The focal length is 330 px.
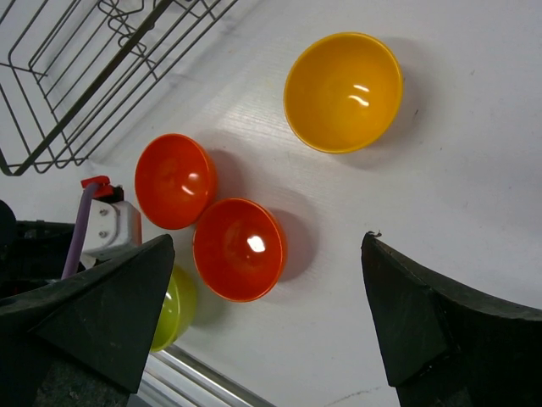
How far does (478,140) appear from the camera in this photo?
0.310 meters

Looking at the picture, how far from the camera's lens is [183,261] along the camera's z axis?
449mm

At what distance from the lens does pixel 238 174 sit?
0.413m

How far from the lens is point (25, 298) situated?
0.263 feet

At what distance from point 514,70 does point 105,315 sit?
365 millimetres

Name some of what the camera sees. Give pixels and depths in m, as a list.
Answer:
- yellow bowl [343, 92]: 0.341 m

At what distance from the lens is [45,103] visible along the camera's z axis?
556 millimetres

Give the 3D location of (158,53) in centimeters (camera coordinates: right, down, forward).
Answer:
(-16.5, -20.5, 45.7)

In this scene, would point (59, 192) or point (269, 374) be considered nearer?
point (269, 374)

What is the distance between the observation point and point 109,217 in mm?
269

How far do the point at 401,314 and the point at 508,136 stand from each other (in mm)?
282

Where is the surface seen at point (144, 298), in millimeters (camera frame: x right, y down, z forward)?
(-47, 34, 117)

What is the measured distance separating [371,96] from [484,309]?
293 millimetres

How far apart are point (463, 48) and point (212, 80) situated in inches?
11.15

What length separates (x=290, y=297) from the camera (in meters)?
0.389

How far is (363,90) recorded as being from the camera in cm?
33.2

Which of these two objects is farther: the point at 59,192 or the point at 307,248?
the point at 59,192

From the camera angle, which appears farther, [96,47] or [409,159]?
[96,47]
